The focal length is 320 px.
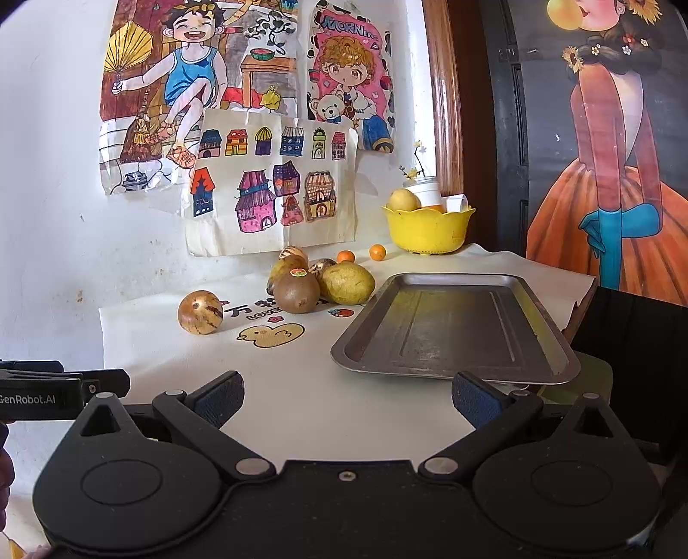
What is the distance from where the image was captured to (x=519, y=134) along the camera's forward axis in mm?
746

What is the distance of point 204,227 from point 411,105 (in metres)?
0.617

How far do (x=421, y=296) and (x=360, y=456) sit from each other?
0.936 ft

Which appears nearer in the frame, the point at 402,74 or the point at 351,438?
the point at 351,438

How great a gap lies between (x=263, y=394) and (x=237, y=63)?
21.91 inches

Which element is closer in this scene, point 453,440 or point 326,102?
point 453,440

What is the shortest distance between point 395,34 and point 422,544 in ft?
3.156

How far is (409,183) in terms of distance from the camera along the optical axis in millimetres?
660

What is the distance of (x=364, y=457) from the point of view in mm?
171

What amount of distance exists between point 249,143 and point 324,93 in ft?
0.701

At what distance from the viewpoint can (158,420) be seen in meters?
0.072

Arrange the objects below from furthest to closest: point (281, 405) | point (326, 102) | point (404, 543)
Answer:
1. point (326, 102)
2. point (281, 405)
3. point (404, 543)

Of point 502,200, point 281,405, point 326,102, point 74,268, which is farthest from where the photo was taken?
point 502,200

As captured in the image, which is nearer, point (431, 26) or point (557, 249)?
point (431, 26)

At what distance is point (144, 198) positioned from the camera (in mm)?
419

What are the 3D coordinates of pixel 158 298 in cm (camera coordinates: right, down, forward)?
(-29.6, 0.3, 44.2)

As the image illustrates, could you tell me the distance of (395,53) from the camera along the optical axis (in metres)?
0.659

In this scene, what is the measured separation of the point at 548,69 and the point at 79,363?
128.8cm

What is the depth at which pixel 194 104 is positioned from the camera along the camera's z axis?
0.422 m

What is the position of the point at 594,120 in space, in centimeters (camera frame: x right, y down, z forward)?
(66.6, -47.5, 57.0)

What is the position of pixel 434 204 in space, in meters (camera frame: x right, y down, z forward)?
(0.184, -0.195, 0.647)

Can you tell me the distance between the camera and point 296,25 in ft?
1.575

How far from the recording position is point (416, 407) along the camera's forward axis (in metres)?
0.213
